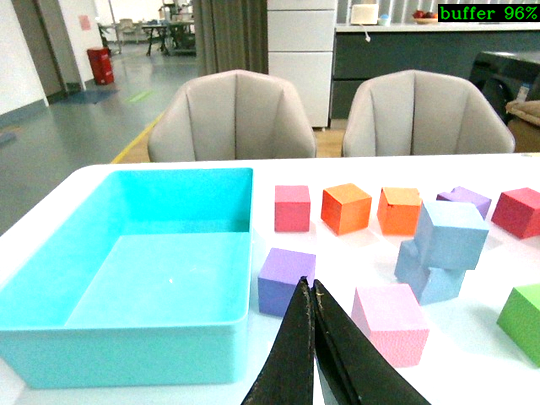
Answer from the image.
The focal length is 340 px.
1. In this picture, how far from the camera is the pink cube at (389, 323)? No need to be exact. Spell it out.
Thirteen inches
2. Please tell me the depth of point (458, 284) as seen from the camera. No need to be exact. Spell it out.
Seventeen inches
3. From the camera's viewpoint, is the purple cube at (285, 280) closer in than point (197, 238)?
Yep
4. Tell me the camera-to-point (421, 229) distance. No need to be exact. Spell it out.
Sixteen inches
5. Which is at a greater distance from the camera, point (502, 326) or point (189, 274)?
Point (189, 274)
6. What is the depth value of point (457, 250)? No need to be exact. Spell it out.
Fifteen inches
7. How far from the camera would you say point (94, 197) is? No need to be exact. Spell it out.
Nineteen inches
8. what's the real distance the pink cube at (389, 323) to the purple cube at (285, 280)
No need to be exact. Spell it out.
Five inches
